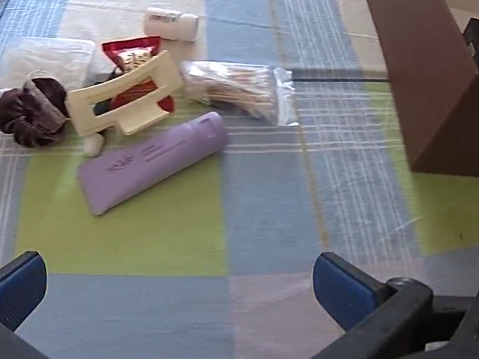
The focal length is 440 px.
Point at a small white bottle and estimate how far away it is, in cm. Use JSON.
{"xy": [167, 23], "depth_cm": 37.6}
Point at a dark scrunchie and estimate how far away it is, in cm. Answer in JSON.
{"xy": [34, 115], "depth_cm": 30.4}
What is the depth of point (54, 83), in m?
0.314
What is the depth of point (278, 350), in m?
0.246
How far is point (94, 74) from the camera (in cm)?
36.3
